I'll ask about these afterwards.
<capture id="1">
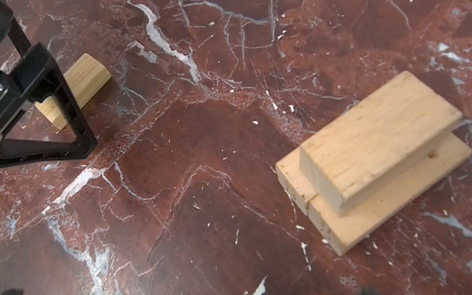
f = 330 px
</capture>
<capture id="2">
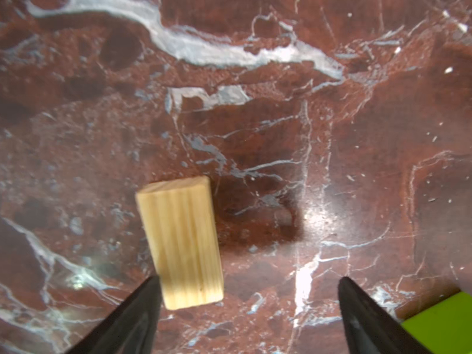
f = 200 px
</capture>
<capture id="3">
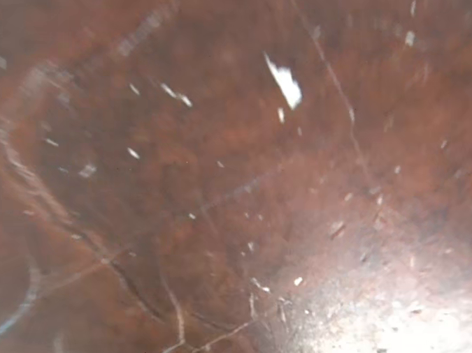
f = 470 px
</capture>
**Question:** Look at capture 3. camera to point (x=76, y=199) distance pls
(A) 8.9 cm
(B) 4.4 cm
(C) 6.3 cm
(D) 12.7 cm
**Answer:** (D)

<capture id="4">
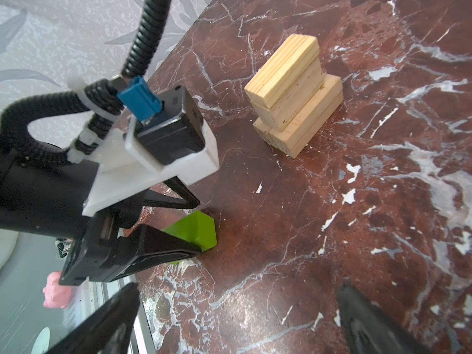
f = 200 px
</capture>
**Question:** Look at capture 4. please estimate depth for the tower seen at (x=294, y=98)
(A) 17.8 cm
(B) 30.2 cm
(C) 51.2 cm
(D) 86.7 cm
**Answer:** (A)

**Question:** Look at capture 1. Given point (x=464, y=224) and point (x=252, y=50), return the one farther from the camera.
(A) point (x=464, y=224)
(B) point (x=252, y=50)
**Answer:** (B)

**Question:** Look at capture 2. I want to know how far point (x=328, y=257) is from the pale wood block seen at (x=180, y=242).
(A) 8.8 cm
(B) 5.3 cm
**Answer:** (A)

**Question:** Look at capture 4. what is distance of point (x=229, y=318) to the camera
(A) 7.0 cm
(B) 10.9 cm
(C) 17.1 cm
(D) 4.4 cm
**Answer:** (C)

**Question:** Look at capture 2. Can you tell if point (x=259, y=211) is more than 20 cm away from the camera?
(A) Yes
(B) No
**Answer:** (B)

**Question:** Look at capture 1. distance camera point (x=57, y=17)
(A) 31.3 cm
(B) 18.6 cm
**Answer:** (A)

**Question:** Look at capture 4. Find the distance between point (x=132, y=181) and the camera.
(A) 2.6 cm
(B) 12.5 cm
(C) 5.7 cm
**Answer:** (B)

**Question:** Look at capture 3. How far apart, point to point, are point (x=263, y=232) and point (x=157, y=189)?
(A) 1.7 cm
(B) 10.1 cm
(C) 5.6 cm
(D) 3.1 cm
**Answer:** (D)

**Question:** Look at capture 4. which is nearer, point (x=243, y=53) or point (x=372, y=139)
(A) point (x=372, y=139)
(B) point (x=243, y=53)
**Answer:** (A)

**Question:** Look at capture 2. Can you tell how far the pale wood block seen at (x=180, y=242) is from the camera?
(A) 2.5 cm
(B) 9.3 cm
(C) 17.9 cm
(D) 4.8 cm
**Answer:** (B)

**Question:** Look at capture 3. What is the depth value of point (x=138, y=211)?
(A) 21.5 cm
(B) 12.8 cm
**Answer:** (B)

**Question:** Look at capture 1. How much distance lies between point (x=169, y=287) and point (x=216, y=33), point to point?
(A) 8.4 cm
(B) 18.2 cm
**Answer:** (B)

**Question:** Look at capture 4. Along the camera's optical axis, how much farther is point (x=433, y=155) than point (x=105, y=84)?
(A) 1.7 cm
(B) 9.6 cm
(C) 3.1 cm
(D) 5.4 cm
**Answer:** (D)

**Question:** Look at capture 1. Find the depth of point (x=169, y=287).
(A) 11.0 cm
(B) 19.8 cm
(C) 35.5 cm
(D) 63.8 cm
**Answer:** (B)

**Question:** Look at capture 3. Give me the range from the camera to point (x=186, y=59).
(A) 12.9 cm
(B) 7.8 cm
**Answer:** (A)

